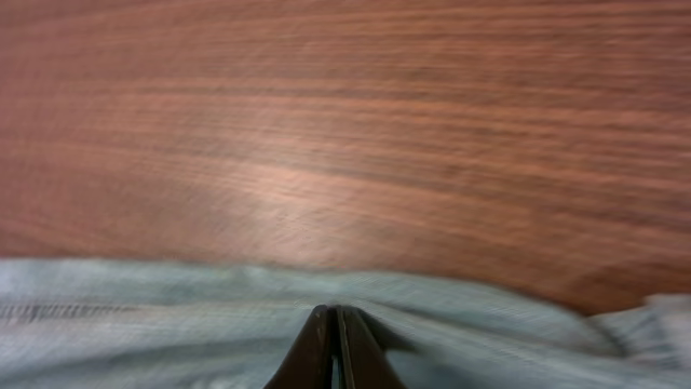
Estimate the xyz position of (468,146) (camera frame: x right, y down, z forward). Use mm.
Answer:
(35, -13, 98)

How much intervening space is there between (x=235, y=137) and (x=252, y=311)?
6.4 centimetres

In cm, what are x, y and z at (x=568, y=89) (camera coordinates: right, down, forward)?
(5.9, -2.7, 9.0)

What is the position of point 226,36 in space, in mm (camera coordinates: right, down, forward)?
(-48, -65, 144)

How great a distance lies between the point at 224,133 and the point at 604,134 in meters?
0.122

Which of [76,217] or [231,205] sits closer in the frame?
[231,205]

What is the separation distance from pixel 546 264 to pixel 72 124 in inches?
8.60

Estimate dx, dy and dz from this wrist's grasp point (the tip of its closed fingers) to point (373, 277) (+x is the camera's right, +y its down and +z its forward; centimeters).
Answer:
(0.9, -1.0, 0.8)

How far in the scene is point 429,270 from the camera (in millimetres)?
97

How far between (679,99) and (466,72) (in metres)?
0.049

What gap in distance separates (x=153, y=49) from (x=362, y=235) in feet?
0.444

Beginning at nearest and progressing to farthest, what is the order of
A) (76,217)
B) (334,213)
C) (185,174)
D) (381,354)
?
(381,354) < (334,213) < (185,174) < (76,217)

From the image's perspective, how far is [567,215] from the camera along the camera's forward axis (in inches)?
3.39

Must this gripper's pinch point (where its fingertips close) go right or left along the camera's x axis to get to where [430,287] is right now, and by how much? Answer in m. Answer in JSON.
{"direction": "right", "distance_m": 0.024}

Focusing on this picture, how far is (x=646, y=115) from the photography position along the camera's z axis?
8.3 cm

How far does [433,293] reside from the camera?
9.6 cm

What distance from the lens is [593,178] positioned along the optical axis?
85 millimetres

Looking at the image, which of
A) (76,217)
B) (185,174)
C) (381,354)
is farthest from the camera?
(76,217)

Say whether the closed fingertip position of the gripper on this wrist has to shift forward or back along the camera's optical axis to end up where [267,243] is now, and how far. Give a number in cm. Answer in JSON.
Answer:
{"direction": "forward", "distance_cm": 2.5}

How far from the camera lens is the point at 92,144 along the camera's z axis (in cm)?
17.0

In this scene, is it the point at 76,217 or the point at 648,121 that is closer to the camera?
the point at 648,121

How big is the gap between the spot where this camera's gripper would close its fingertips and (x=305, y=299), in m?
0.020

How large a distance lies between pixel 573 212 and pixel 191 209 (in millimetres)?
127

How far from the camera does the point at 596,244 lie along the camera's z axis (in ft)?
0.271

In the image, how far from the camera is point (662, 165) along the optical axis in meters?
0.080

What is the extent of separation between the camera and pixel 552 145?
0.295 feet
